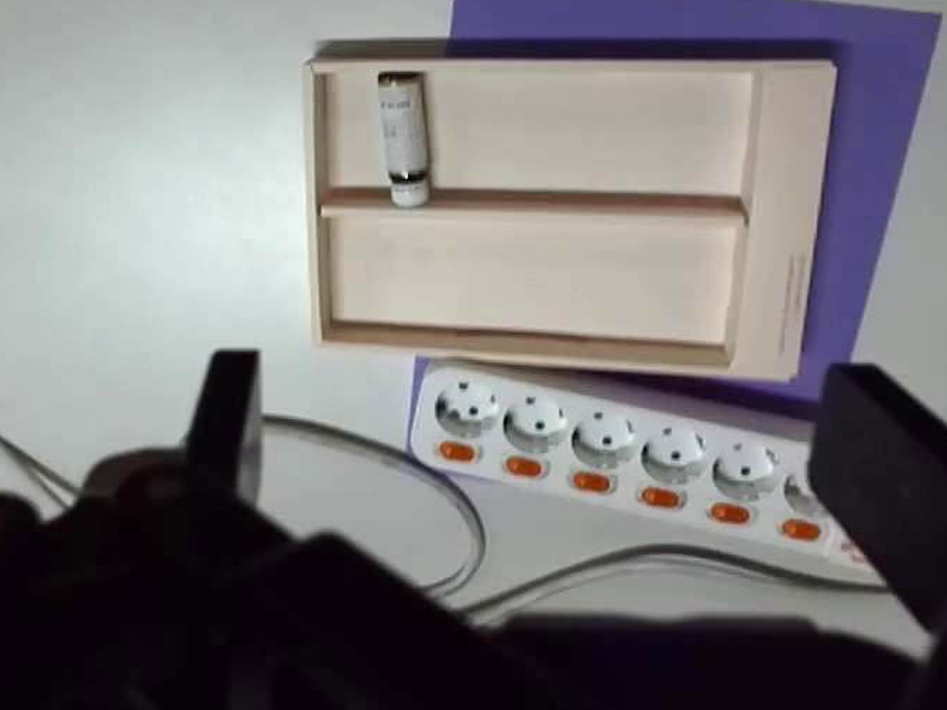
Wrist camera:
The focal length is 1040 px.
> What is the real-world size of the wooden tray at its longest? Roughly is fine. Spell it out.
Twenty-nine centimetres.
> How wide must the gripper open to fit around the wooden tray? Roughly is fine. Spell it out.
Eighteen centimetres.
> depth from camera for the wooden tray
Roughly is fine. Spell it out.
Fifty-nine centimetres.
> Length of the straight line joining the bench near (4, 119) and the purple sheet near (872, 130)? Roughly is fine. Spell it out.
Fifty-two centimetres.
